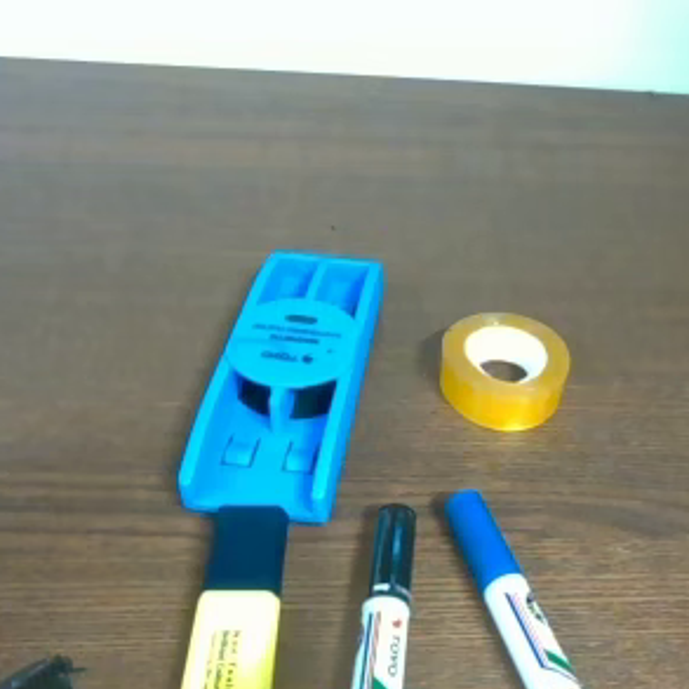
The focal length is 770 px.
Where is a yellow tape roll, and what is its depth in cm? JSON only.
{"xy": [513, 344], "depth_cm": 33.5}
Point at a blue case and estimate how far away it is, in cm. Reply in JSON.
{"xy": [266, 445], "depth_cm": 28.8}
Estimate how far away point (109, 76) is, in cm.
52.6
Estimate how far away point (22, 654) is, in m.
0.230
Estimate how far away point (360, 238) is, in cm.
41.0
